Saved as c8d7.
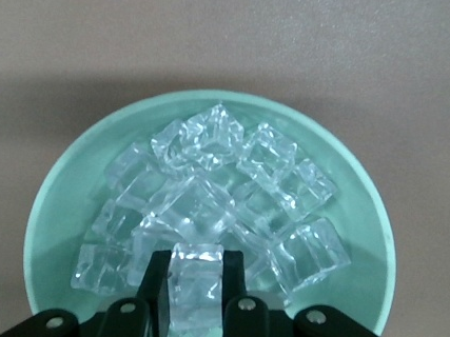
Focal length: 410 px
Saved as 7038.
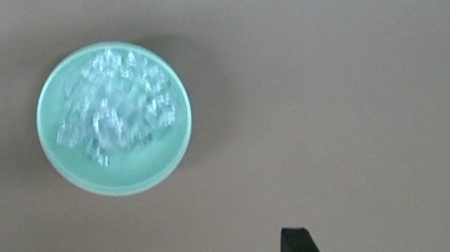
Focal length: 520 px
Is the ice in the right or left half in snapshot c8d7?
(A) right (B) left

(A) right

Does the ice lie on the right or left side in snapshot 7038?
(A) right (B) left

(B) left

